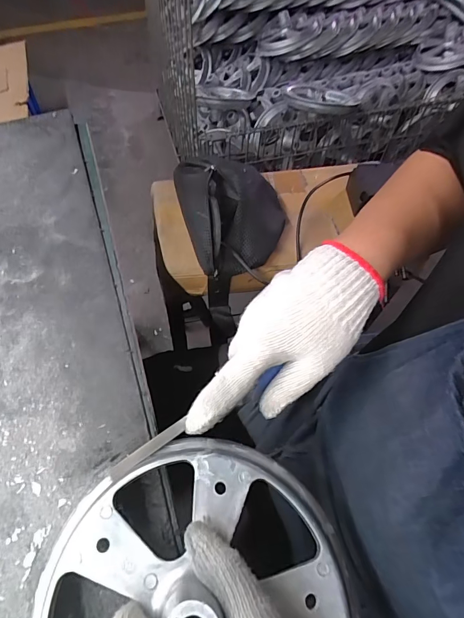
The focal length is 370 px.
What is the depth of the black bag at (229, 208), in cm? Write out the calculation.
Edge pixels: (214, 155), (253, 271)
Real size ≈ 18.8 cm
Size in pixels = √((253 − 214)² + (271 − 155)²) = 122 px
Distance from the camera = focal length × real size ÷ size in pixels = 370 × 18.8 ÷ 122 = 57.0 cm
